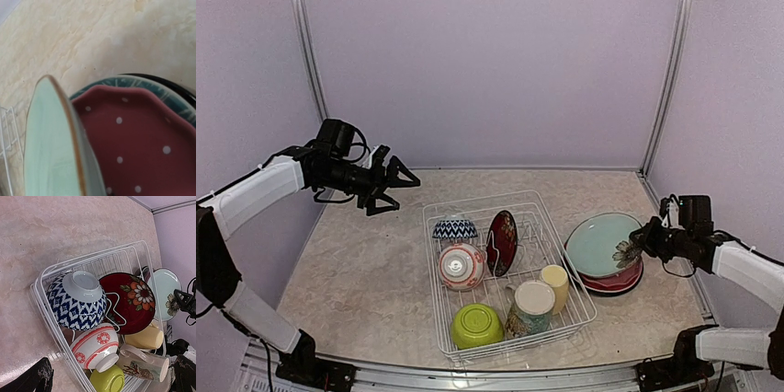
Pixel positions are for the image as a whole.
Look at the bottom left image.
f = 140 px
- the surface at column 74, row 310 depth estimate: 205 mm
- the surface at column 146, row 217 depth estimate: 631 mm
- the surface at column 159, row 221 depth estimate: 754 mm
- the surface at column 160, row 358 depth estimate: 330 mm
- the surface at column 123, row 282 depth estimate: 313 mm
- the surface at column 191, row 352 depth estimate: 540 mm
